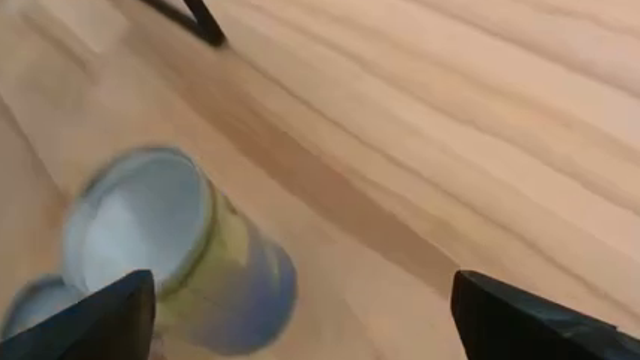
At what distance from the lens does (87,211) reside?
0.19 metres

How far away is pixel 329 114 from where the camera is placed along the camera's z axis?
0.975 ft

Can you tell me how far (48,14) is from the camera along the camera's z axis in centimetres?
47.2

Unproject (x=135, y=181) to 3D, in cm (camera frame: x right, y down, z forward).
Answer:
(-7.2, 0.1, 18.3)

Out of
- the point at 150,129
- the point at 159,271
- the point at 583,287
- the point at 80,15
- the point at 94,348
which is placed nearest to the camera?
the point at 94,348

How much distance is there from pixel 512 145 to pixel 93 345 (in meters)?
0.23

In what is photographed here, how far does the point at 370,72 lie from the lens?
0.30 metres

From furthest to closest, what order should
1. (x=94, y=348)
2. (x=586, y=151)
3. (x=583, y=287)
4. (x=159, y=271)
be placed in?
(x=586, y=151)
(x=583, y=287)
(x=159, y=271)
(x=94, y=348)

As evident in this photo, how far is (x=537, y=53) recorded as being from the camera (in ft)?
0.90

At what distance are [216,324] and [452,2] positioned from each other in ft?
0.77

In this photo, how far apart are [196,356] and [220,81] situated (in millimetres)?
189

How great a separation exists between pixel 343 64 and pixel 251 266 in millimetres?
160

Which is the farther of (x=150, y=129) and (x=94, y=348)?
(x=150, y=129)

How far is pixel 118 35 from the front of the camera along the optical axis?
41.3 cm

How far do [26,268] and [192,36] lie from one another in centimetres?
21.2

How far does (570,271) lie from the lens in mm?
216

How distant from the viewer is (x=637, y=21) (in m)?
0.27

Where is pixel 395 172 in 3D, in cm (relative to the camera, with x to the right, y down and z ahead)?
(3.9, -0.4, 26.4)

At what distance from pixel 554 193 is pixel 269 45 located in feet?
0.67

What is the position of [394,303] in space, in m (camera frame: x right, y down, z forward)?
(0.034, 0.058, 0.231)

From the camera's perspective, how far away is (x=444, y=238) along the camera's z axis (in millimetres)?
239

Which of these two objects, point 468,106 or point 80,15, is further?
point 80,15

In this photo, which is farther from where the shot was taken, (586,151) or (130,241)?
(586,151)
